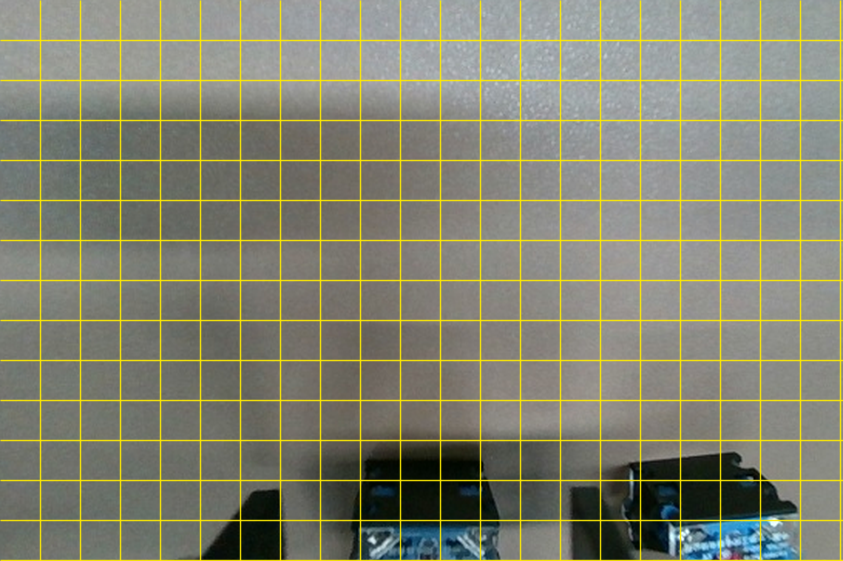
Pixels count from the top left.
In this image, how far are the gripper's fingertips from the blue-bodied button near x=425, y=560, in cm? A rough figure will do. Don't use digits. Three centimetres
